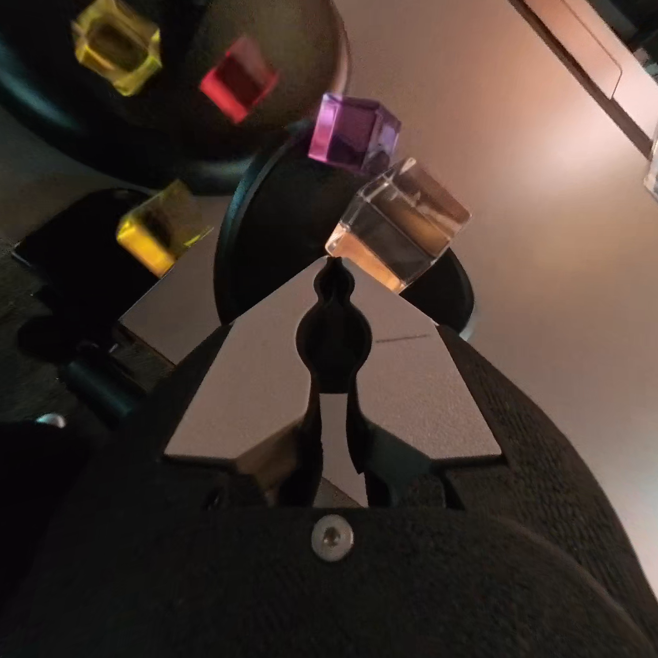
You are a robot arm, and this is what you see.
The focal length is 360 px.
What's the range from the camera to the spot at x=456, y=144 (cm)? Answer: 31.6
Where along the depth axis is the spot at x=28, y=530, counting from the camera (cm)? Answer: 32.4
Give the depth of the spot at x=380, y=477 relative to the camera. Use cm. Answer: 7.9
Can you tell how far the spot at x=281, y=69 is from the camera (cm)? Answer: 22.0
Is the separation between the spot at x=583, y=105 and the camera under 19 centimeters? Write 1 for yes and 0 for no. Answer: 0
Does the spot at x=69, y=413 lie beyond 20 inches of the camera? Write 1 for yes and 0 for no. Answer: 1
